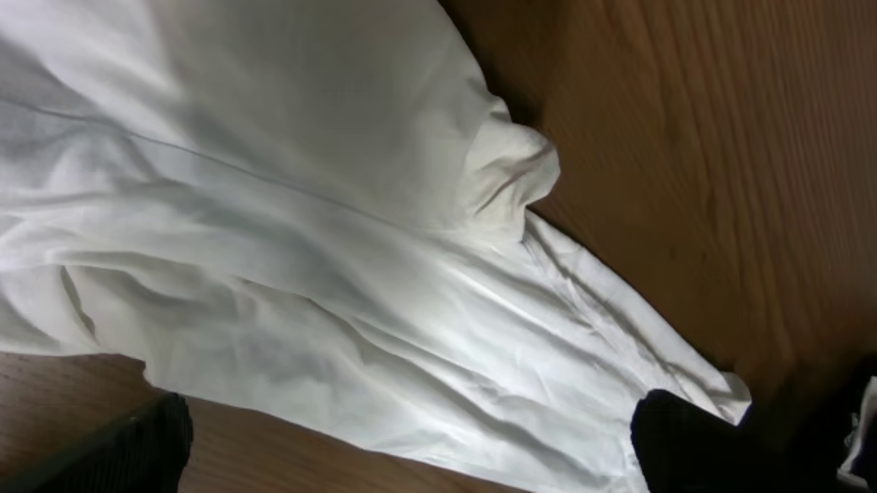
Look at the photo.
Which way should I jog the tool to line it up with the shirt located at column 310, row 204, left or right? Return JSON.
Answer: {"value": "left"}
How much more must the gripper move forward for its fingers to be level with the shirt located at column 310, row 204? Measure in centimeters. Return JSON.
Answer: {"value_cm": 13.3}
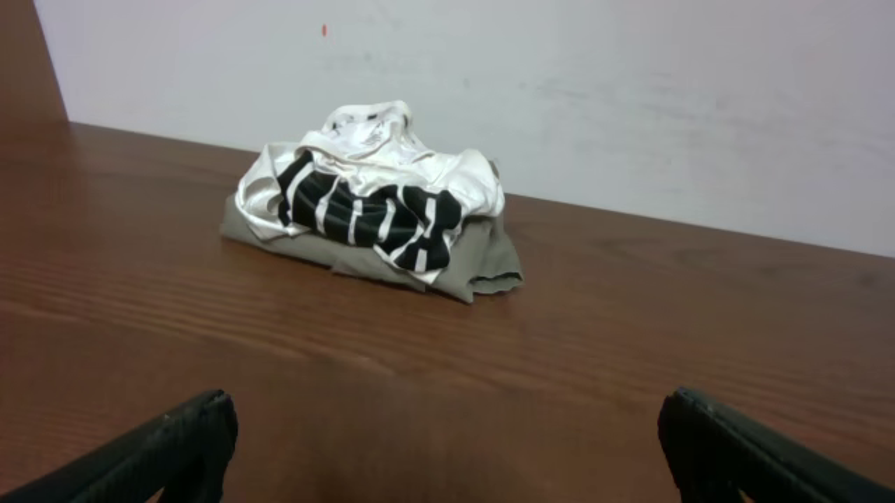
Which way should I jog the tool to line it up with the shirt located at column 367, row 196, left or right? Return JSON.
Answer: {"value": "left"}
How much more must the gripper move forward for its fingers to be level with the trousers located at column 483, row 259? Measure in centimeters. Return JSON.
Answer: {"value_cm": 29.3}
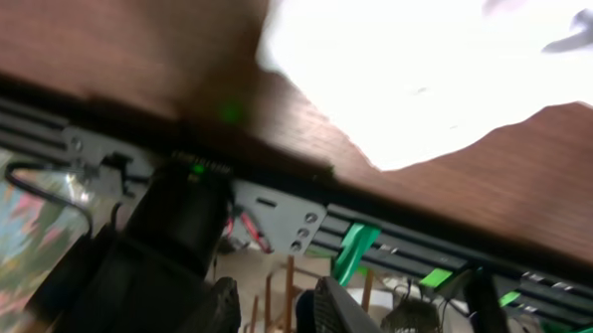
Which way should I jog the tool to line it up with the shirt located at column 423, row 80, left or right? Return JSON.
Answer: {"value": "right"}
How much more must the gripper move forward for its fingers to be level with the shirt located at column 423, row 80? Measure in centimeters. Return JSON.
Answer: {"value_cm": 12.1}
